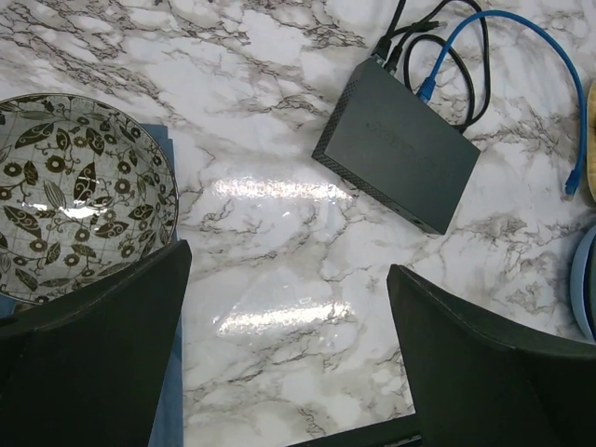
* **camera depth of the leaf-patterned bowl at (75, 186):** 23.5 cm
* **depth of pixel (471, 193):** 42.1 cm
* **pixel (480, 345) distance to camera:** 7.4 cm
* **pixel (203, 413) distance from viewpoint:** 28.9 cm
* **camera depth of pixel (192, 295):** 28.5 cm
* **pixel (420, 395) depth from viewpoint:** 11.1 cm
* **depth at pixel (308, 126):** 32.8 cm
